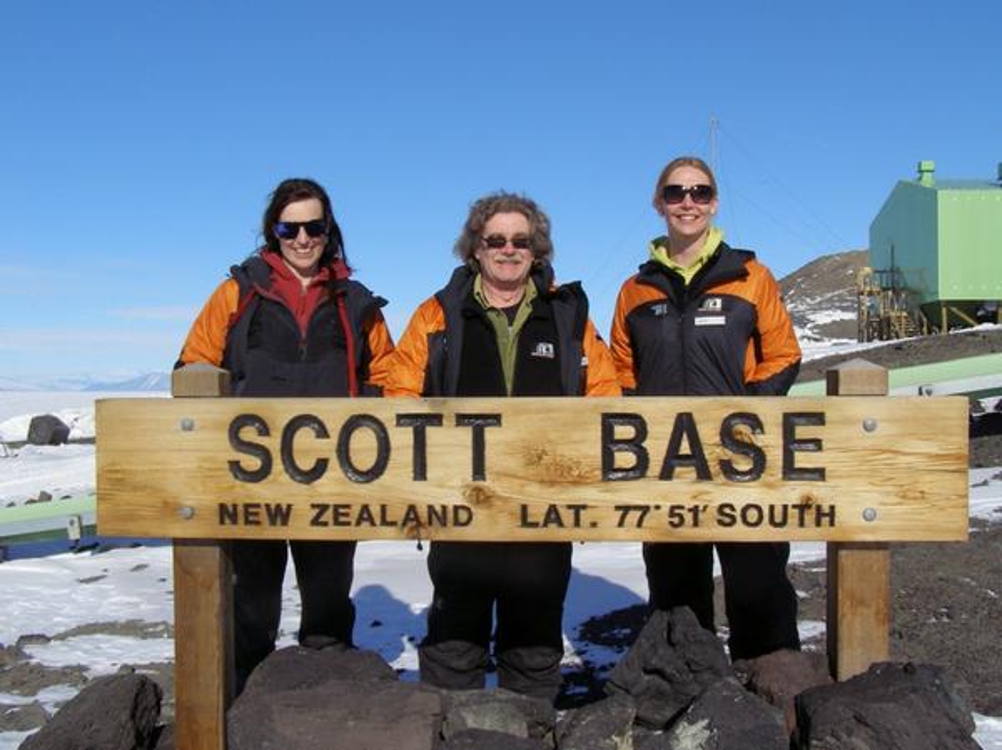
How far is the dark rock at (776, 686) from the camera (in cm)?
337.1
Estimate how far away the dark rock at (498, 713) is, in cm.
331.1
